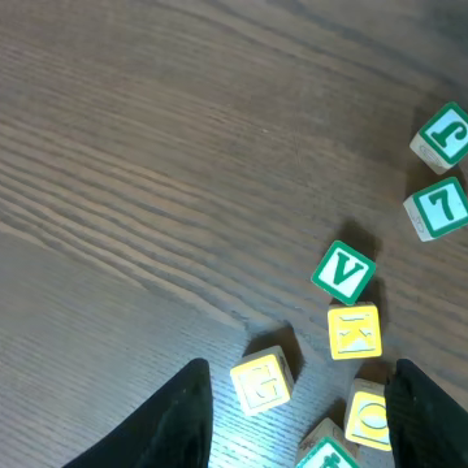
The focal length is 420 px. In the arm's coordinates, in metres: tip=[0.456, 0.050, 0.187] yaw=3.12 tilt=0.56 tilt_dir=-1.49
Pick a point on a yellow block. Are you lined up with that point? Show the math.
Yellow block: at (365, 416)
Where the gripper would land: (311, 313)
Offset right in the image ≈ 0.033 m
Offset up in the image ≈ -0.057 m
Image right, in the arm's axes = (cos(yaw), sin(yaw)) = (cos(3.12), sin(3.12)) = (-1.000, 0.022)
Image up, in the arm's axes = (-sin(yaw), cos(yaw)) = (-0.022, -1.000)
Move = offset right * image right + offset up * image up = 0.033 * (-1.000, 0.022) + (-0.057) * (-0.022, -1.000) = (-0.032, 0.058) m
Goal = tip + move = (0.456, 0.050) + (-0.032, 0.058) = (0.424, 0.108) m
Length of the move = sqrt((-0.032)^2 + 0.058^2) = 0.066 m
Lined up (within 0.02 m)? 0.066 >= 0.02, so no
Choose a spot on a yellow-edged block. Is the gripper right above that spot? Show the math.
Yellow-edged block: at (351, 320)
Where the gripper would land: (311, 313)
Offset right in the image ≈ 0.025 m
Offset up in the image ≈ -0.001 m
Image right, in the arm's axes = (cos(yaw), sin(yaw)) = (cos(3.12), sin(3.12)) = (-1.000, 0.022)
Image up, in the arm's axes = (-sin(yaw), cos(yaw)) = (-0.022, -1.000)
Move = offset right * image right + offset up * image up = 0.025 * (-1.000, 0.022) + (-0.001) * (-0.022, -1.000) = (-0.025, 0.002) m
Goal = tip + move = (0.456, 0.050) + (-0.025, 0.002) = (0.431, 0.052) m
Length of the move = sqrt((-0.025)^2 + 0.002^2) = 0.025 m
Lined up (within 0.02 m)? 0.025 >= 0.02, so no
